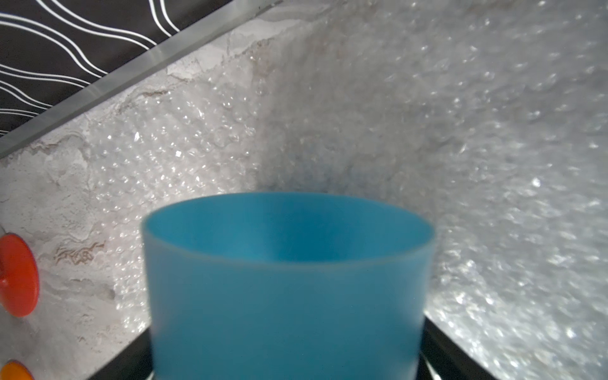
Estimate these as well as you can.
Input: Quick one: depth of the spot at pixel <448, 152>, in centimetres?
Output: 9.9 centimetres or so.
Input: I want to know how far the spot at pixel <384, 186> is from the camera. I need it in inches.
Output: Depth: 4.2 inches.
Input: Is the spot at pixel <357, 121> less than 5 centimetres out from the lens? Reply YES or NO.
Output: NO
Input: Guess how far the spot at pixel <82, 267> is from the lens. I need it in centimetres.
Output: I'd say 17.2 centimetres.
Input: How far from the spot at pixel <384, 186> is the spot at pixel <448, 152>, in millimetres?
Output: Around 31 millimetres.
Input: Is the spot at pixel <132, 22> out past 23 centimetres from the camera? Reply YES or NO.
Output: NO
